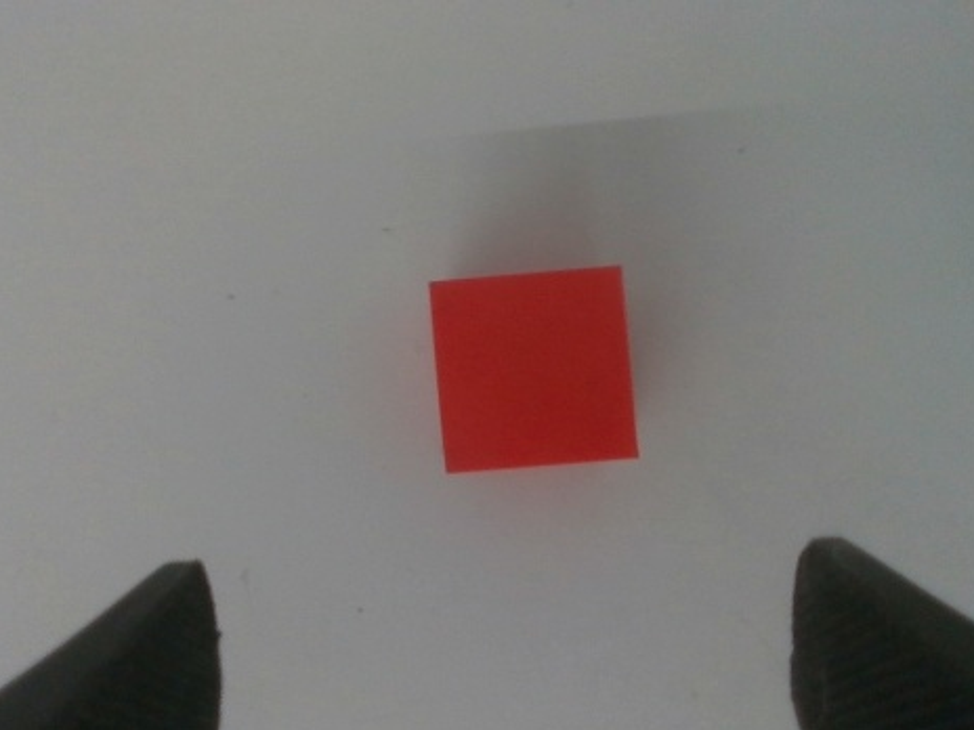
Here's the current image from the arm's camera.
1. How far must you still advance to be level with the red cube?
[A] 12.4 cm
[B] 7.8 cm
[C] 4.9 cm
A
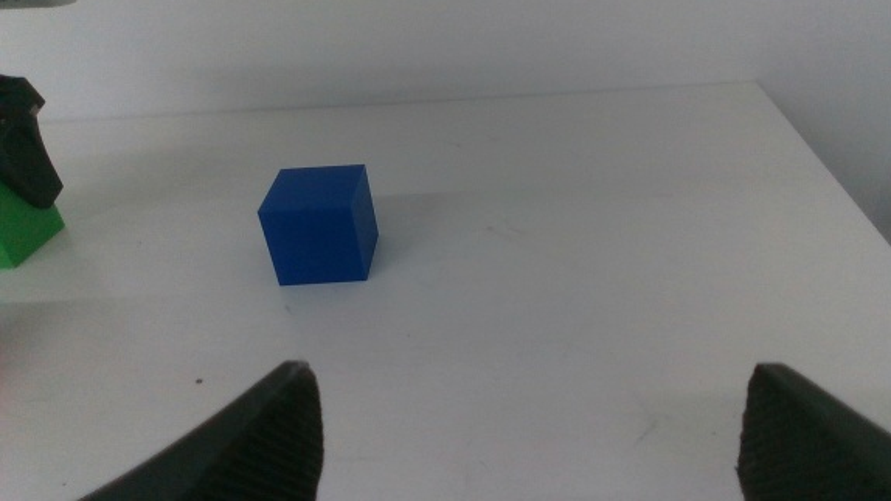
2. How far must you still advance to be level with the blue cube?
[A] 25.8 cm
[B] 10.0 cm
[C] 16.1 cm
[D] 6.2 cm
A
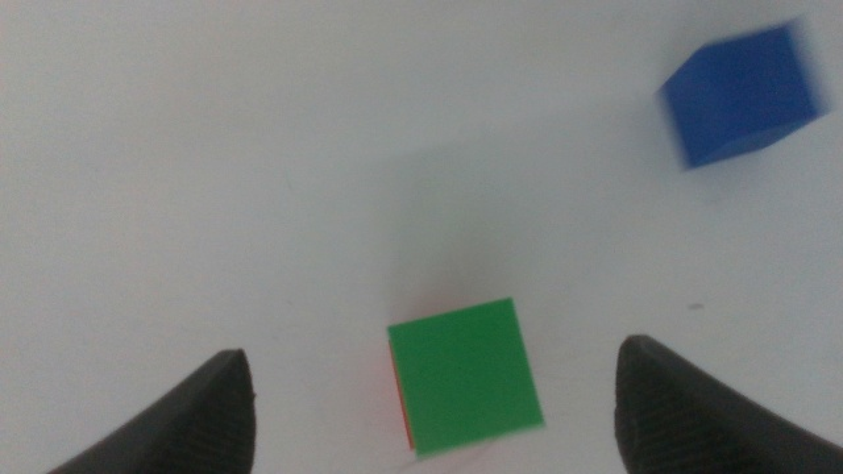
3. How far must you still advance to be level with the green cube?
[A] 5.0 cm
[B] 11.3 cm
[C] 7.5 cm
C
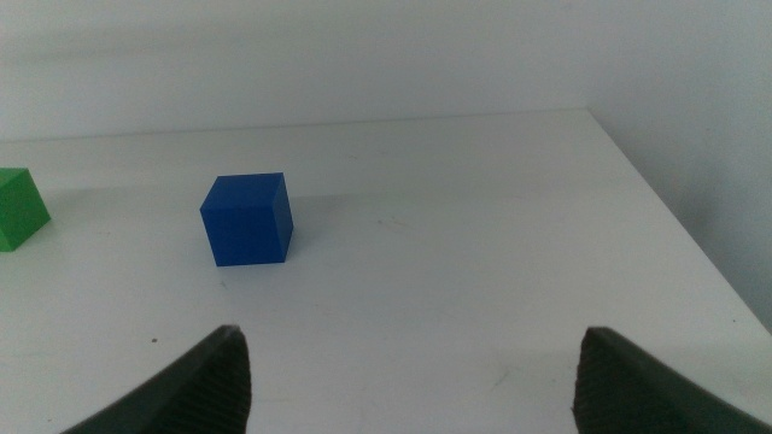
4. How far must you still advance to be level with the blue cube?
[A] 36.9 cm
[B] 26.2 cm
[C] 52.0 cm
B
